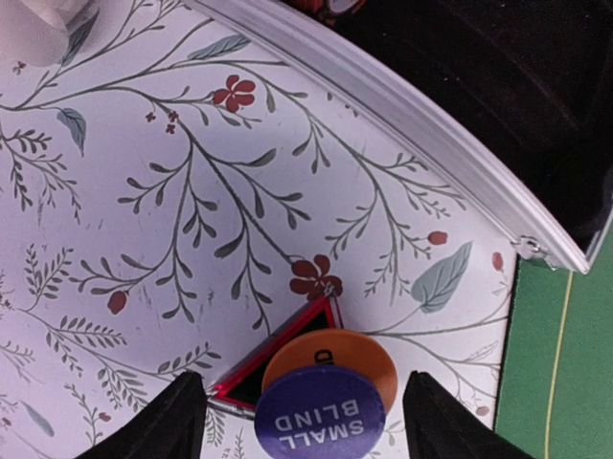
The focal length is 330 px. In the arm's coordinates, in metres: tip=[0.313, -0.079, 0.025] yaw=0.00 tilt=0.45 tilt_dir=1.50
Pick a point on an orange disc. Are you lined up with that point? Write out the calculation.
Orange disc: pixel (350, 349)
Spot straight below the gripper: (304, 383)
Gap right in the picture: about 0.015 m
Gap up in the picture: about 0.010 m
Picture right, in the arm's axes = (cos(yaw), sin(yaw)) = (cos(0.00), sin(0.00)) = (1.000, 0.000)
Picture up, in the arm's axes = (-sin(yaw), cos(yaw)) = (0.000, 1.000)
Move = gap right * picture right + gap up * picture up = 0.015 * (1.000, 0.000) + 0.010 * (0.000, 1.000) = (0.015, 0.010) m
Target = tip + move = (0.313, -0.079) + (0.015, 0.010) = (0.328, -0.069) m
Length of the move = sqrt(0.015^2 + 0.010^2) = 0.018 m
Lined up (within 0.02 m)? 0.018 < 0.02, so yes
